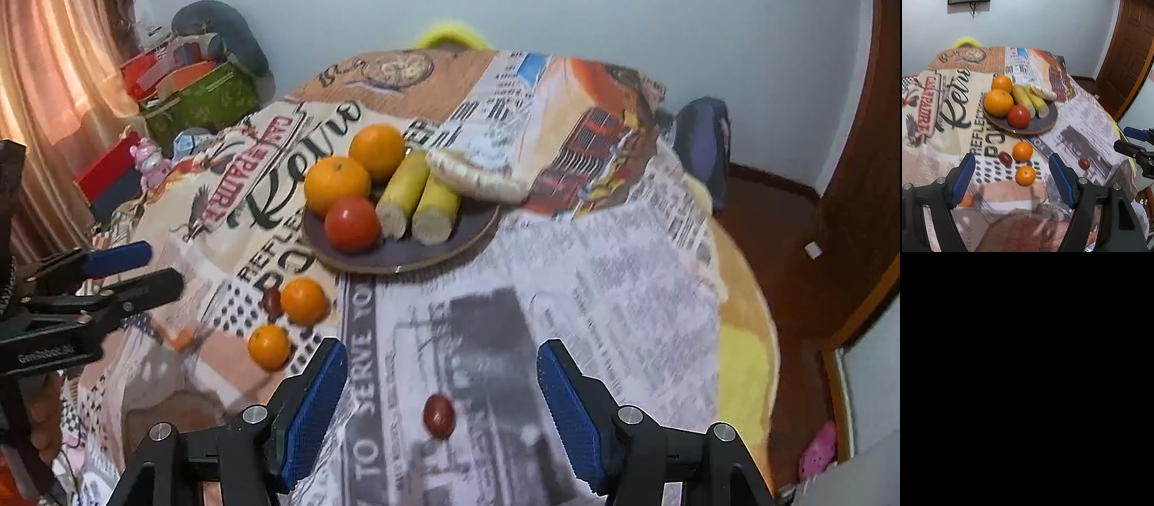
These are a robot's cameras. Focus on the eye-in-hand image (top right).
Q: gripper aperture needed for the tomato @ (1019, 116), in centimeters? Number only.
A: 5.0
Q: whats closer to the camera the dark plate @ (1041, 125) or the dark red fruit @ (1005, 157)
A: dark red fruit
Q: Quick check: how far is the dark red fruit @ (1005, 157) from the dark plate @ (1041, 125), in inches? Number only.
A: 4.7
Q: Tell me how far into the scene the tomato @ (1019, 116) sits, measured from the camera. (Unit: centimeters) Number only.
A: 25.9
